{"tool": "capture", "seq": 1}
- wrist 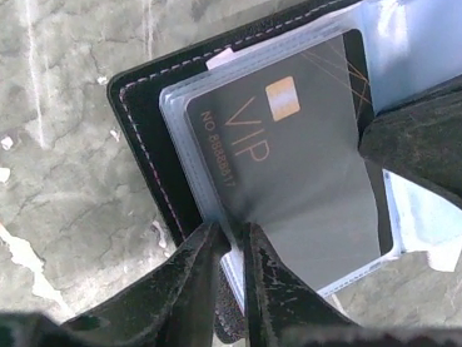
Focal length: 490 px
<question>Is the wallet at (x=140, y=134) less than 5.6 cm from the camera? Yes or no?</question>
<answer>No.</answer>
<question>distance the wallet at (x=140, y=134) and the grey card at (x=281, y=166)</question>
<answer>4.2 cm.</answer>
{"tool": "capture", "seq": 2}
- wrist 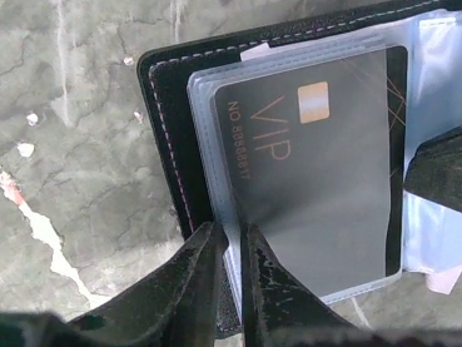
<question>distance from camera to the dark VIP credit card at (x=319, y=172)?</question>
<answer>14.7 cm.</answer>
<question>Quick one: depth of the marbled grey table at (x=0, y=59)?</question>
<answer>12.0 cm.</answer>
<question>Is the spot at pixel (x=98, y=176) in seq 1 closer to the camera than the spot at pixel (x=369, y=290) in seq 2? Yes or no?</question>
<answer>Yes.</answer>
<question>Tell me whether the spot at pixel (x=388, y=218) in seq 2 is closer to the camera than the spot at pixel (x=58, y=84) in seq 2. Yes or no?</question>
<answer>No.</answer>
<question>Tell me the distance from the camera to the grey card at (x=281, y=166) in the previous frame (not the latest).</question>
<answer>14.5 cm.</answer>
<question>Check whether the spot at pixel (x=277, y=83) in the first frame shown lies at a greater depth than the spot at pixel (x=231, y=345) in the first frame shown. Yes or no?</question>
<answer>No.</answer>
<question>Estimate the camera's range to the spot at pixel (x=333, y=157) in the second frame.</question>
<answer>14.5 cm.</answer>
